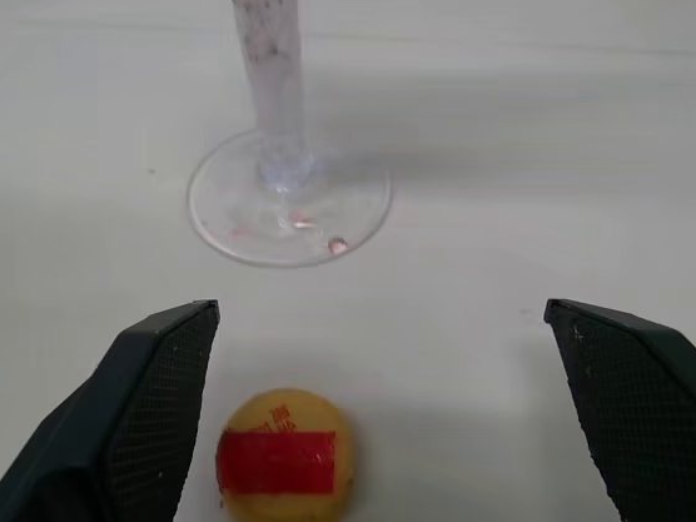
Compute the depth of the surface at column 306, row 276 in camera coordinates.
About 0.169 m.
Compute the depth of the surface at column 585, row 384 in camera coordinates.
About 0.089 m.
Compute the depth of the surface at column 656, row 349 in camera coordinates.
About 0.073 m.
